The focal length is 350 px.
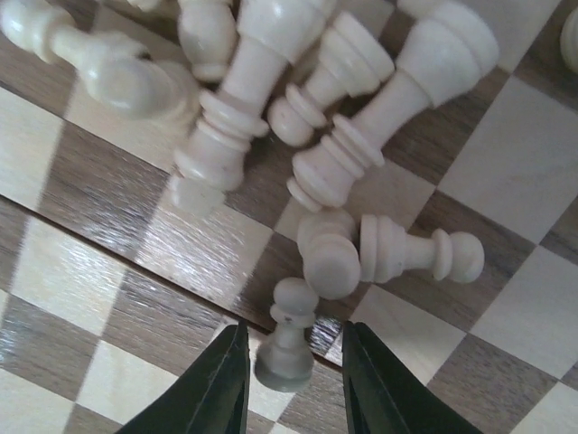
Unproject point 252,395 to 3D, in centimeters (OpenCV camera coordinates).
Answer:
(-1.0, 5.6, 11.0)

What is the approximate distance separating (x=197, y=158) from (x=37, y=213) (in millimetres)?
57

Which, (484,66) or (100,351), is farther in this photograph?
(100,351)

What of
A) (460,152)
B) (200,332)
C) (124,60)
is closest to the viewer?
(124,60)

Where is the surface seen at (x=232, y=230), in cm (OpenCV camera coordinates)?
(-1.4, 0.3, 9.5)

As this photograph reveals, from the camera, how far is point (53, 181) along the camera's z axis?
0.095m

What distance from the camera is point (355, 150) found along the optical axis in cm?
7.5

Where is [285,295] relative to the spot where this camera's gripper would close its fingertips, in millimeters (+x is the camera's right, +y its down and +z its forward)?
(-3, -14, -6)

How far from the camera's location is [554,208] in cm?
8.7

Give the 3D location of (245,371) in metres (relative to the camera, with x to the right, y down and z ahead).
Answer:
(-0.010, 0.038, 0.088)

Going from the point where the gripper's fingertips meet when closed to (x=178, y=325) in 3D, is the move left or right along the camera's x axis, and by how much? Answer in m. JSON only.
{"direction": "left", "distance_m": 0.035}

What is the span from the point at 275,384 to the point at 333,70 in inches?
3.06

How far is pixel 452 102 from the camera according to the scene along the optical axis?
82 mm

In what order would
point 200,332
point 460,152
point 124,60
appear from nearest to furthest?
point 124,60 → point 460,152 → point 200,332

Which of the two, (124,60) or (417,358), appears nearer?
(124,60)

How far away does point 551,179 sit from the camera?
8.5 cm

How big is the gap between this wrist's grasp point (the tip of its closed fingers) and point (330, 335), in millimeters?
12

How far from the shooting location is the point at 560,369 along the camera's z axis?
0.099 metres

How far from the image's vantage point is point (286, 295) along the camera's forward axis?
90 mm

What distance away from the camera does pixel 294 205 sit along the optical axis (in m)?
0.092

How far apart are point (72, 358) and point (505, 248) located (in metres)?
0.133

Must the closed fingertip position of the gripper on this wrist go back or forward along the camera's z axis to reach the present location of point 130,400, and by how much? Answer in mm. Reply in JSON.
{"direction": "forward", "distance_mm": 20}

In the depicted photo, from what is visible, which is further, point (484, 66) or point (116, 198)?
point (116, 198)

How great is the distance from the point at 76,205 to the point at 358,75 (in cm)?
8.1

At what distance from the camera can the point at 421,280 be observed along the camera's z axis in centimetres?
9.5

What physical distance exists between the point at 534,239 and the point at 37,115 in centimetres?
13.2
